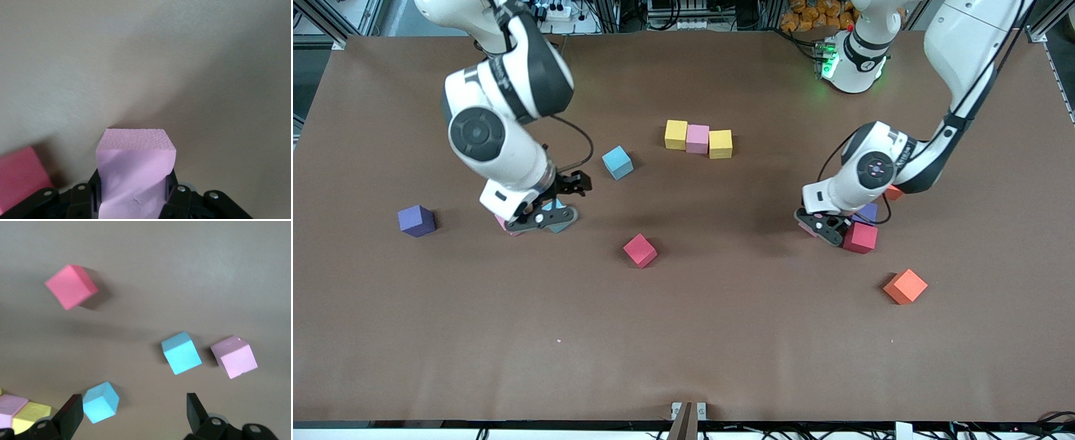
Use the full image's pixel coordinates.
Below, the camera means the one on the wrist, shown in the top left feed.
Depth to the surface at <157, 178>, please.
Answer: Close to 0.14 meters.
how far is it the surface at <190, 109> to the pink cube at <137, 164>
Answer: Around 0.09 meters, point to point.
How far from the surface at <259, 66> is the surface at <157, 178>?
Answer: Best guess: 0.15 meters.
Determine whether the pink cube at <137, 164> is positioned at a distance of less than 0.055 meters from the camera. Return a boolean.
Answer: False
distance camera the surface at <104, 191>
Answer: I'd estimate 0.13 meters.
